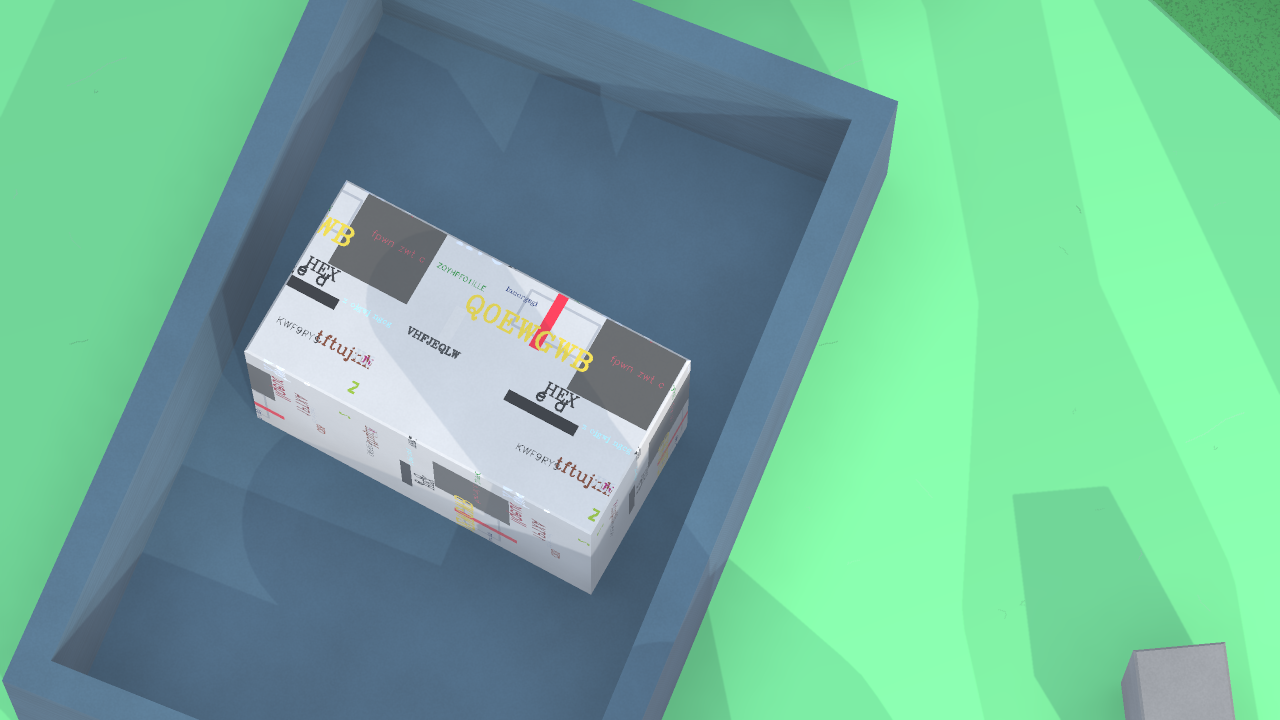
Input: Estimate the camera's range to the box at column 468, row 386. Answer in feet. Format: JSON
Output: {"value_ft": 6.0}
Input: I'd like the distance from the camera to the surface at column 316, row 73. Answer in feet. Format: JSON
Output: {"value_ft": 6.1}
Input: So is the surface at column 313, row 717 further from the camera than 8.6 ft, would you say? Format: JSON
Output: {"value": false}
